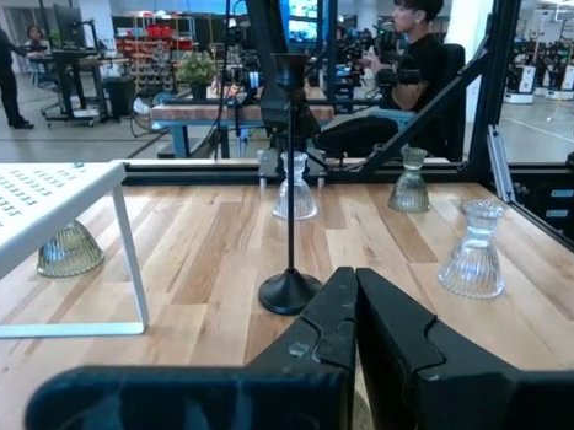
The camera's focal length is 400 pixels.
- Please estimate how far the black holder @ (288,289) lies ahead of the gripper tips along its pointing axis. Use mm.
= 262
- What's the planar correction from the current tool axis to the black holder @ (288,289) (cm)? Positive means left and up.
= [4.5, -14.3]
